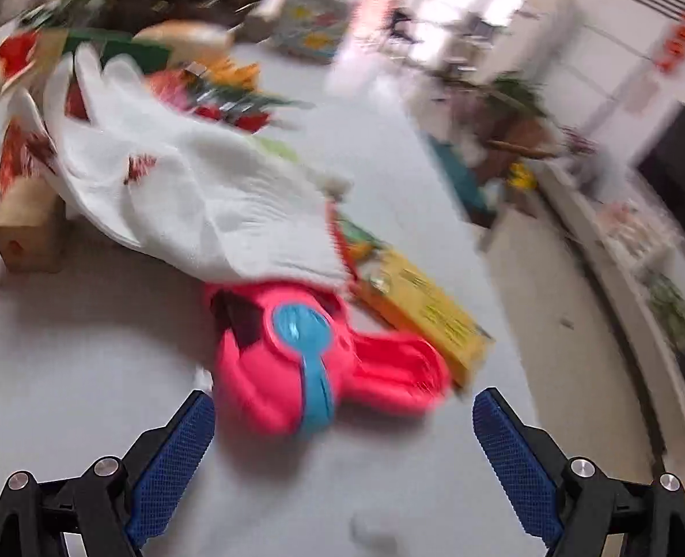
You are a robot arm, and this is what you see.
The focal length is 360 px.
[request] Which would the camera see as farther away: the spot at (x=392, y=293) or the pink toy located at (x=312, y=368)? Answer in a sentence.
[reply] Checking the spot at (x=392, y=293) against the pink toy located at (x=312, y=368), the farther from the camera turns out to be the spot at (x=392, y=293).
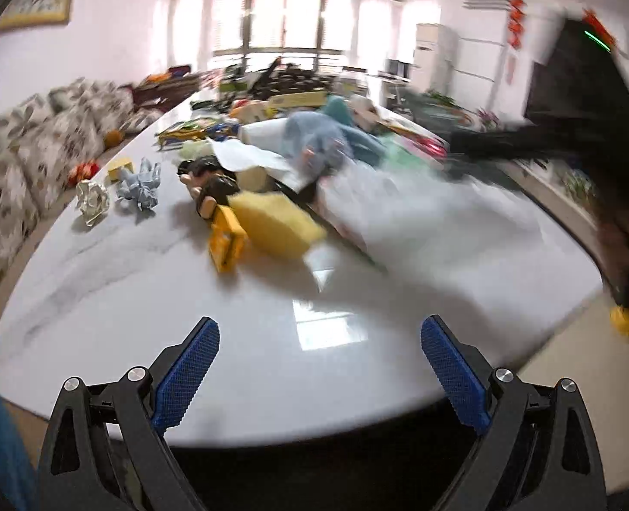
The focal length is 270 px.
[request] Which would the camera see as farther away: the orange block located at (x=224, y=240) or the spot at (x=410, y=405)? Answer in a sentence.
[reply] Checking the orange block located at (x=224, y=240) against the spot at (x=410, y=405), the farther from the camera turns out to be the orange block located at (x=224, y=240).
